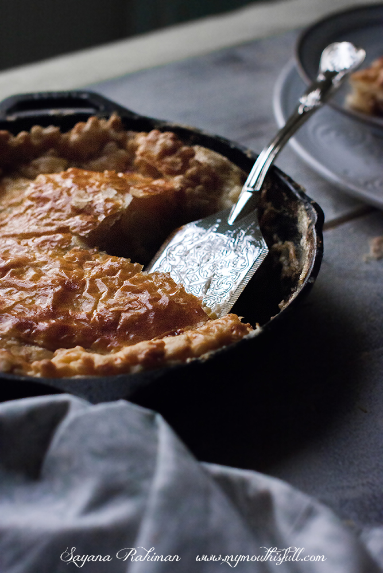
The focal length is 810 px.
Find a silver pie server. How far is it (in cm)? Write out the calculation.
Pixel: (237, 230)
Edges: (189, 291), (349, 44)
Size in the image = sqrt((349 - 189)^2 + (291 - 44)^2) = 294 px
Actual size ≈ 19.5 cm
Depth = focal length * actual size / size in the image = 810 * 19.5 / 294 = 53.7 cm
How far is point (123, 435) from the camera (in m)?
0.402
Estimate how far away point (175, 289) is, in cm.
50.5
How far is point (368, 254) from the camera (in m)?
0.614
